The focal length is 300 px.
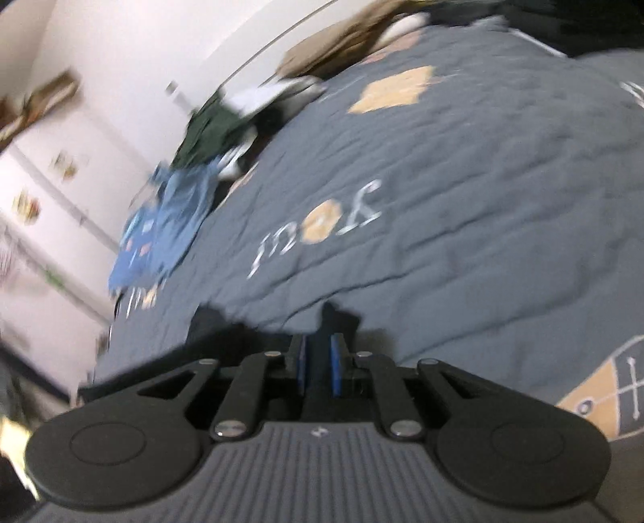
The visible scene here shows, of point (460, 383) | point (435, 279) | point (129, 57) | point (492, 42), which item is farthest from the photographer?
point (129, 57)

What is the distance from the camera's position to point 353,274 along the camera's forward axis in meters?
0.26

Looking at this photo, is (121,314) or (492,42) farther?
(121,314)

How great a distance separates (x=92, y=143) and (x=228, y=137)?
194.9cm

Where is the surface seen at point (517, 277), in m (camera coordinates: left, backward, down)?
(-0.122, -0.155, 0.005)

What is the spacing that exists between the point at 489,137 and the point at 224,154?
0.78 m

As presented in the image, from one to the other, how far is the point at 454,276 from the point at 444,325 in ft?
0.12

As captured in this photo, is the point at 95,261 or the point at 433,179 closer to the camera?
the point at 433,179

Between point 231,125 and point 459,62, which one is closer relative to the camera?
point 459,62

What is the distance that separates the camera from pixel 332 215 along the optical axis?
32.9cm

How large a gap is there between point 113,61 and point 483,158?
2.34 metres

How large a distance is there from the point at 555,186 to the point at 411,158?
164 millimetres

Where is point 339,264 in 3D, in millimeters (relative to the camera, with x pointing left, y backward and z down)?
(-19, -278, -4)

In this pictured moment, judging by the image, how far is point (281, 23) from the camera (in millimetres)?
1111

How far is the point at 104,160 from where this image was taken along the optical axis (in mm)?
1858

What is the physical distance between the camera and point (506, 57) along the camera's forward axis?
29.5 centimetres

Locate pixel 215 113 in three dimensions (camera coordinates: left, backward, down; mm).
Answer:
(327, -818, -496)

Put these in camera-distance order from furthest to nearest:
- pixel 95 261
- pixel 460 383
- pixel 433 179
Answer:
pixel 95 261 > pixel 433 179 > pixel 460 383

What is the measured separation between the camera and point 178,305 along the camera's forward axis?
474 millimetres

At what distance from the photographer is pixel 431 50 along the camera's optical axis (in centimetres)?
48.4

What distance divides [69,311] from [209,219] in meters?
2.04

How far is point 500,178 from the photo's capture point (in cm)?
20.1

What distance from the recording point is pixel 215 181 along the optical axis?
79.6cm
